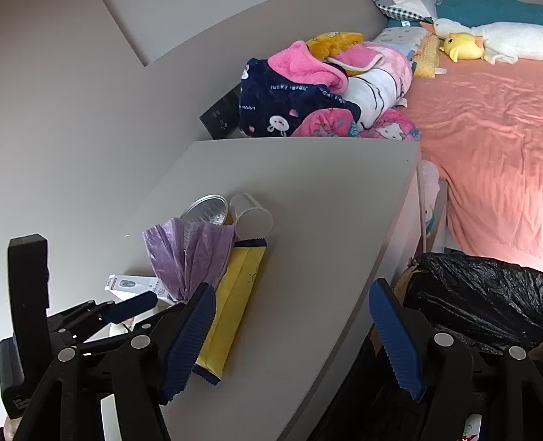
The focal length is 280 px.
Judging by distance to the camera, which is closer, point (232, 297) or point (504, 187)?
point (232, 297)

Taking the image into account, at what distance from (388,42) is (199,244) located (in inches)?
51.58

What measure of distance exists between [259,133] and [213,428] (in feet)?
1.854

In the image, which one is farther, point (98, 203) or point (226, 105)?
point (226, 105)

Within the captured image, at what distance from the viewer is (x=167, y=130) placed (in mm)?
557

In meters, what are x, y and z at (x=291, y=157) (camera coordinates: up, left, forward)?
(0.092, -0.029, 0.390)

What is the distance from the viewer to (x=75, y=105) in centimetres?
39.0

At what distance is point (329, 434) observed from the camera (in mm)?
218

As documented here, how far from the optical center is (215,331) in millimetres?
229

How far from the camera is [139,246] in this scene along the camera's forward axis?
427mm

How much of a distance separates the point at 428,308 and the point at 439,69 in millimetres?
1055

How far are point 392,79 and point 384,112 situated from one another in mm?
132

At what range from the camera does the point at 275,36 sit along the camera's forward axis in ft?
2.354

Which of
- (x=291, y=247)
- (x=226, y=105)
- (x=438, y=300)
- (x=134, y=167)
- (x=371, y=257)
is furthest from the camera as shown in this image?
(x=226, y=105)

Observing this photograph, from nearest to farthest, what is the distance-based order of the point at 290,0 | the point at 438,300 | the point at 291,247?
the point at 291,247
the point at 438,300
the point at 290,0

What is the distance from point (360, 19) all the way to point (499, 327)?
1434 mm

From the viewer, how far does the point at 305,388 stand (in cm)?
18.4

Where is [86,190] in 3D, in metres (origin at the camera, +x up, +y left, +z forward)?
(0.057, 0.365, 0.451)

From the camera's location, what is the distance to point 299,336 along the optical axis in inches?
8.53

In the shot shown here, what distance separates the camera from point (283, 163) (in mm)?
388

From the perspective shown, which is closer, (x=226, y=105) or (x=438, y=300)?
(x=438, y=300)

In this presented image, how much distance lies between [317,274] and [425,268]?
15.1cm

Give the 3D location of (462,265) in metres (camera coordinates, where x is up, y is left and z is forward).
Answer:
(-0.054, -0.221, 0.262)
